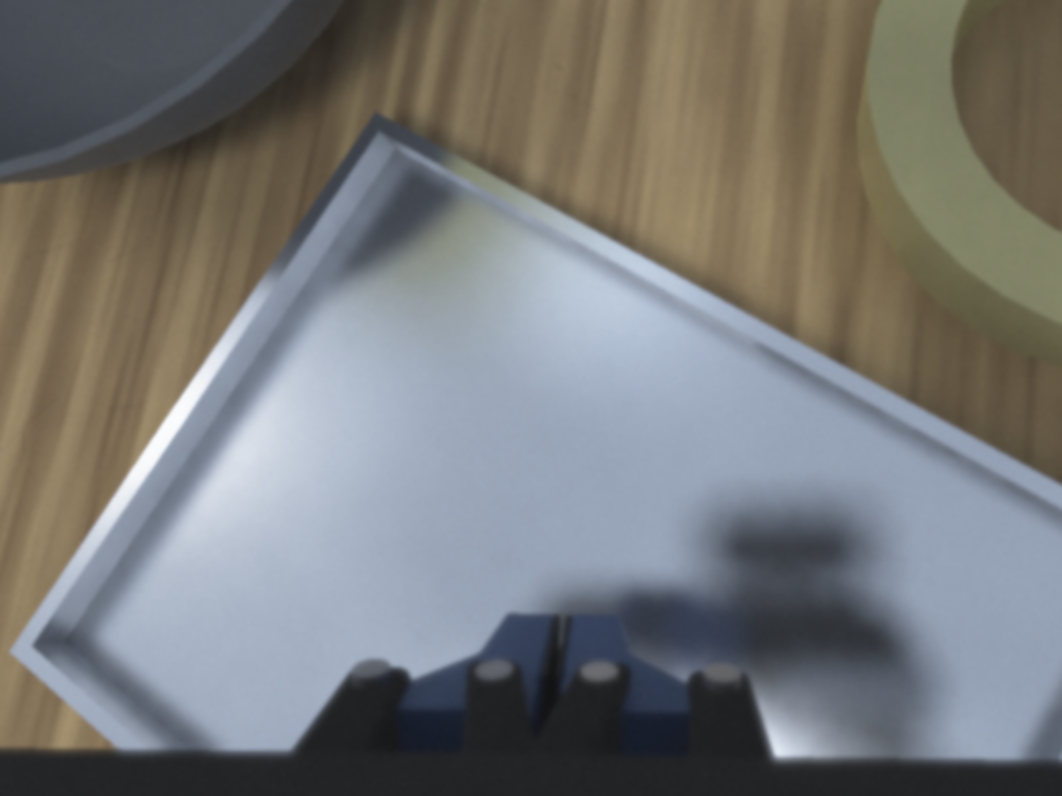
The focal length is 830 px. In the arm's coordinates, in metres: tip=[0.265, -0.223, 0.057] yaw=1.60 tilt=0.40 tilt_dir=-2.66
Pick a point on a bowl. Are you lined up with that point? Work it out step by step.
Bowl: pixel (156, 1)
Where the gripper would land: (615, 647)
Offset right in the image ≈ -0.127 m
Offset up in the image ≈ 0.159 m
Image right, in the arm's axes = (cos(yaw), sin(yaw)) = (cos(1.60), sin(1.60)) = (-0.029, 1.000)
Image up, in the arm's axes = (-sin(yaw), cos(yaw)) = (-1.000, -0.029)
Move = offset right · image right + offset up · image up = -0.127 · (-0.029, 1.000) + 0.159 · (-1.000, -0.029) = (-0.155, -0.132) m
Goal = tip + move = (0.265, -0.223) + (-0.155, -0.132) = (0.110, -0.355) m
Length of the move = √((-0.155)² + (-0.132)²) = 0.204 m
Lined up (within 0.02 m)? 0.204 ≥ 0.02, so no
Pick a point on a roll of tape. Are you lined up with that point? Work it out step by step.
Roll of tape: pixel (950, 189)
Where the gripper would land: (615, 647)
Offset right in the image ≈ 0.066 m
Offset up in the image ≈ 0.085 m
Image right, in the arm's axes = (cos(yaw), sin(yaw)) = (cos(1.60), sin(1.60)) = (-0.029, 1.000)
Image up, in the arm's axes = (-sin(yaw), cos(yaw)) = (-1.000, -0.029)
Move = offset right · image right + offset up · image up = 0.066 · (-0.029, 1.000) + 0.085 · (-1.000, -0.029) = (-0.087, 0.064) m
Goal = tip + move = (0.265, -0.223) + (-0.087, 0.064) = (0.178, -0.159) m
Length of the move = √((-0.087)² + 0.064²) = 0.108 m
Lined up (within 0.02 m)? 0.108 ≥ 0.02, so no
